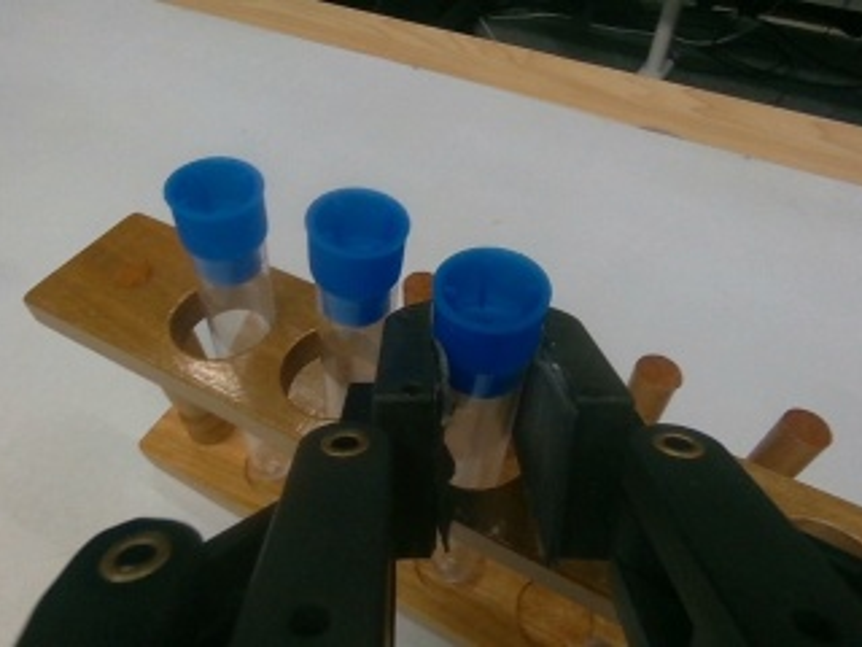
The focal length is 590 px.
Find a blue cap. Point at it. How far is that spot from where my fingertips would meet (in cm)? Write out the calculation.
Where the fingertips would meet: pixel (465, 357), depth ≈ 11.2 cm
Blue cap: pixel (488, 287), depth ≈ 7.5 cm
Ahead = object depth - fingertip depth = 7.5 - 11.2 = -3.7 cm
Right of the fingertips ≈ 0.0 cm
Down from the fingertips ≈ -1.1 cm
Straight-line distance = √(ahead² + right² + down²) = √((-3.7)² + 0.0² + (-1.1)²) = 3.9 cm
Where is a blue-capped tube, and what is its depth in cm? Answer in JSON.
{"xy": [216, 190], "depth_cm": 10.1}
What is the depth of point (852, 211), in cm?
27.5
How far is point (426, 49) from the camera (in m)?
0.429
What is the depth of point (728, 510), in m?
0.058
